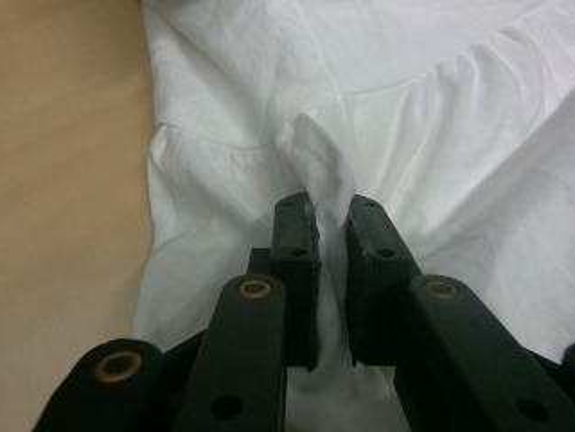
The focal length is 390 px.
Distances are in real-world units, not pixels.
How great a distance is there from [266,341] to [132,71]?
120 millimetres

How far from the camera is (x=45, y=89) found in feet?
0.45

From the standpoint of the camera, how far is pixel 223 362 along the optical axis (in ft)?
0.18

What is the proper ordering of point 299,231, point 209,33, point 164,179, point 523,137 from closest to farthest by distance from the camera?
point 299,231 → point 164,179 → point 209,33 → point 523,137

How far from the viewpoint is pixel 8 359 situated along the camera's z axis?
0.324 ft

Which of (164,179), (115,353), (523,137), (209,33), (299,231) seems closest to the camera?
(115,353)

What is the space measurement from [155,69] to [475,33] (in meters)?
0.15

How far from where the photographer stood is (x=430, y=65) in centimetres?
17.4

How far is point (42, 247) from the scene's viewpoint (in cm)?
11.2

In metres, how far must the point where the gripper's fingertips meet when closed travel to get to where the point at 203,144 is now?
0.05

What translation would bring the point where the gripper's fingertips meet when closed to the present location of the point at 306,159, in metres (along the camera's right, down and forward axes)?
(-0.005, -0.024, 0.000)

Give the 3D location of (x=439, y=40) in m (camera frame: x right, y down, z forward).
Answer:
(0.070, -0.081, 0.179)

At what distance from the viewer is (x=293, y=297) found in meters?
0.08

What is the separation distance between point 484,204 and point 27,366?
152 millimetres

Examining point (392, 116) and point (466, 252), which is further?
point (392, 116)

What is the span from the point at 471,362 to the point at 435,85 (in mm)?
145

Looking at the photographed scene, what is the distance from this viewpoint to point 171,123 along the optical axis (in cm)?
12.5

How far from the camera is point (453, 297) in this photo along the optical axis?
70 millimetres

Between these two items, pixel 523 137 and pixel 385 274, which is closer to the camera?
pixel 385 274

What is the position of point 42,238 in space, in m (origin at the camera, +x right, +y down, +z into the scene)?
(-0.072, 0.007, 0.113)

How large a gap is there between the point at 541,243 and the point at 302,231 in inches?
3.75

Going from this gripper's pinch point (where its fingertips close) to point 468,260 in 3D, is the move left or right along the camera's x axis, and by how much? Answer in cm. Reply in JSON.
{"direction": "right", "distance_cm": 4.9}

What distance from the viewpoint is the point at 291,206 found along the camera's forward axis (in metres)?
0.10

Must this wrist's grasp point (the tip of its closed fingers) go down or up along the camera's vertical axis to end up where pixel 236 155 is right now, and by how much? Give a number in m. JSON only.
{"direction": "up", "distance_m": 0.028}

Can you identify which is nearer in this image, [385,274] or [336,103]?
[385,274]

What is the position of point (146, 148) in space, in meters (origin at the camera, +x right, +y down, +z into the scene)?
(-0.044, -0.021, 0.122)

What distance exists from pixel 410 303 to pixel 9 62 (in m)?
0.16
